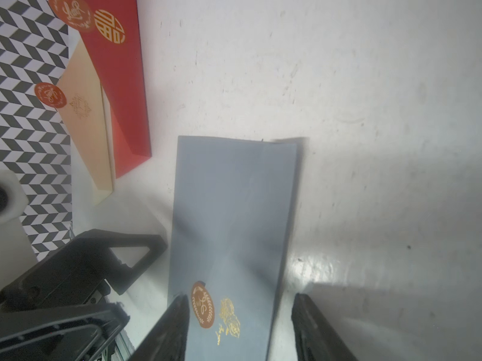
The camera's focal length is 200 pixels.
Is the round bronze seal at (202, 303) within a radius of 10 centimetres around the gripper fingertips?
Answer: yes
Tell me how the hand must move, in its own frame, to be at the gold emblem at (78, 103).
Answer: 20.3 centimetres to the left, then 6.4 centimetres up, then 21.9 centimetres forward
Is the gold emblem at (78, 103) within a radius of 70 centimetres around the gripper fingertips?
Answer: yes
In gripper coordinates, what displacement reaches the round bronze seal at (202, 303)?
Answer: 2.1 centimetres to the left, then 4.9 centimetres down, then 3.4 centimetres forward
